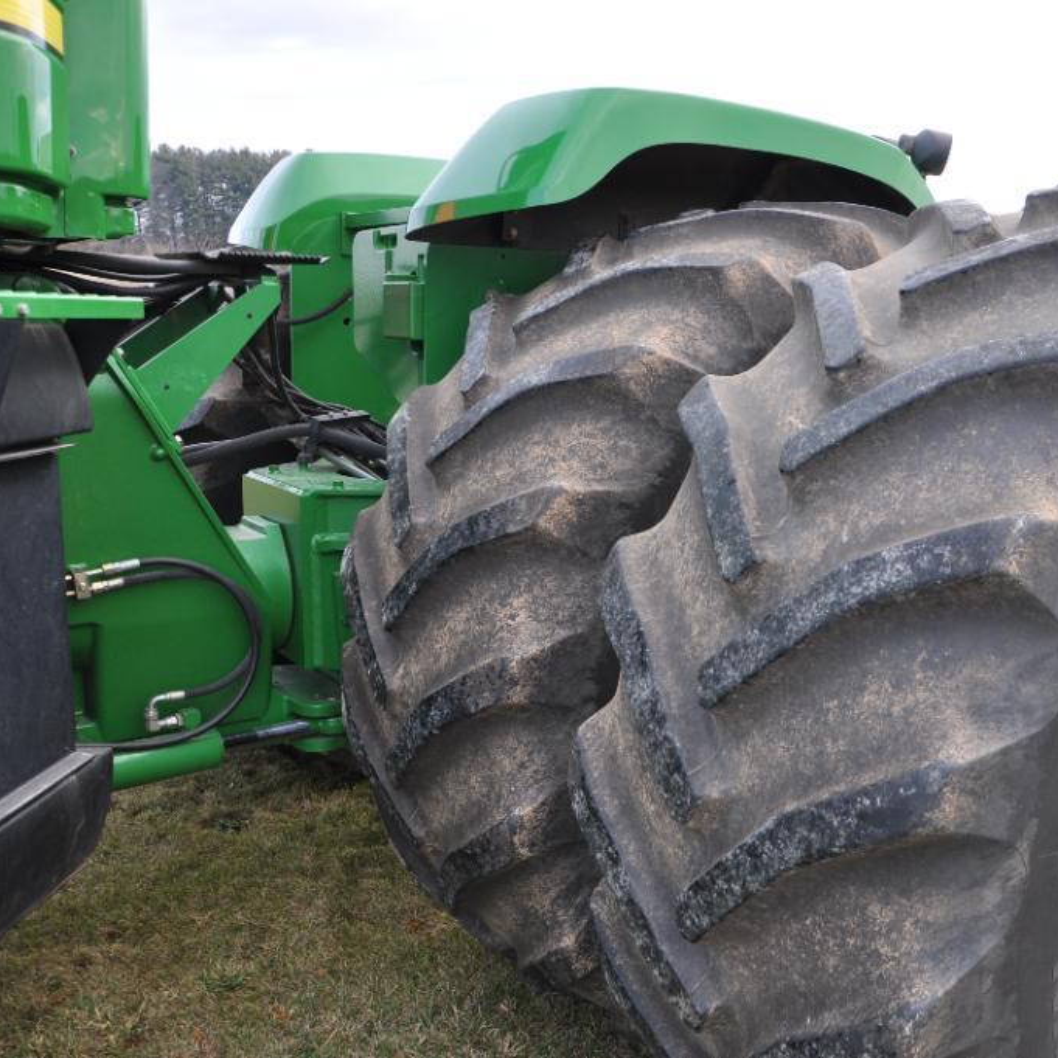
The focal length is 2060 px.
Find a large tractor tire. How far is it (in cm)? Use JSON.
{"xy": [541, 549], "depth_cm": 423.5}
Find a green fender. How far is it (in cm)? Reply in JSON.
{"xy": [626, 149], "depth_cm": 470.0}
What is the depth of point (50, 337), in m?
3.940
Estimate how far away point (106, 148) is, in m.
4.097
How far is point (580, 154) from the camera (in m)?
4.629
